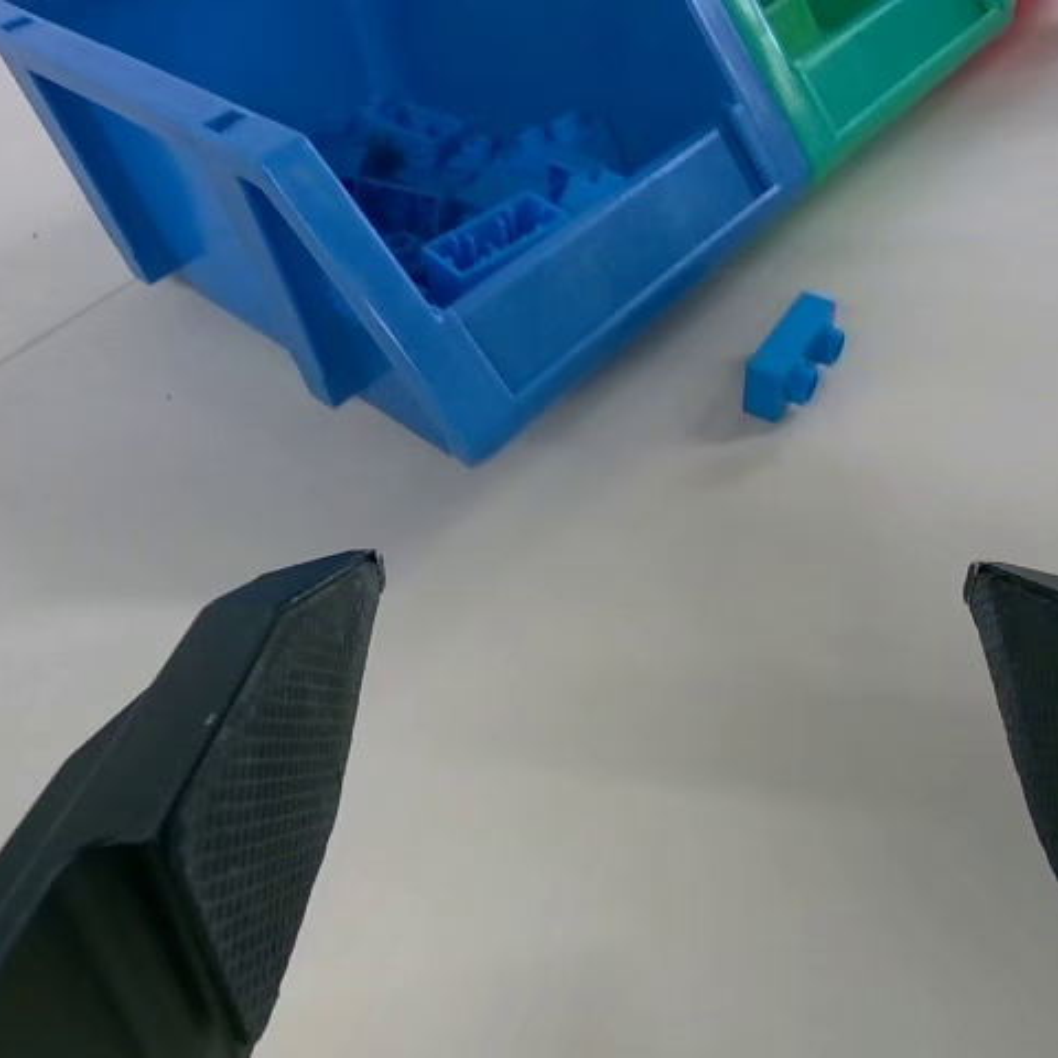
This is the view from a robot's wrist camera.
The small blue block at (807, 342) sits 204 millimeters from the camera.
